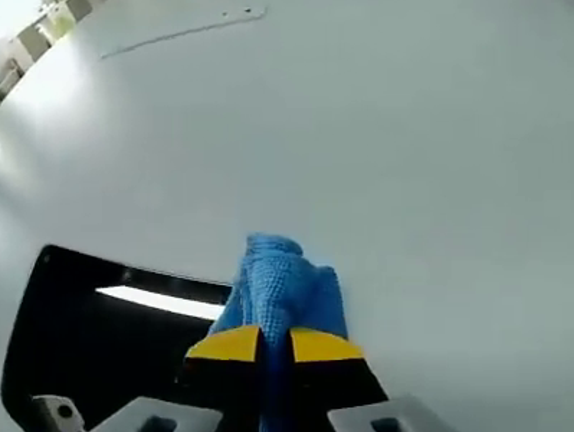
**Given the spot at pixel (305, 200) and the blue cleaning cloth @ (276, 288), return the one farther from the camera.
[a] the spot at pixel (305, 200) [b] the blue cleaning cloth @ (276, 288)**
[a]

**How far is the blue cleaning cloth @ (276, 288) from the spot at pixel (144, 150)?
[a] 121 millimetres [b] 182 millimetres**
[b]

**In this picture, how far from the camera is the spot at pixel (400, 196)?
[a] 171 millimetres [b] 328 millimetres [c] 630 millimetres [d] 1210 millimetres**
[a]

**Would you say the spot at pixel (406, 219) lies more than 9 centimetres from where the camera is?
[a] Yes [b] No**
[a]

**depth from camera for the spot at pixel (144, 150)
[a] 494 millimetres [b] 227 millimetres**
[b]

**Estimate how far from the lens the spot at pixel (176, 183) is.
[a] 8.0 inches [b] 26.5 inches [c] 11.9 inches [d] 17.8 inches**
[a]

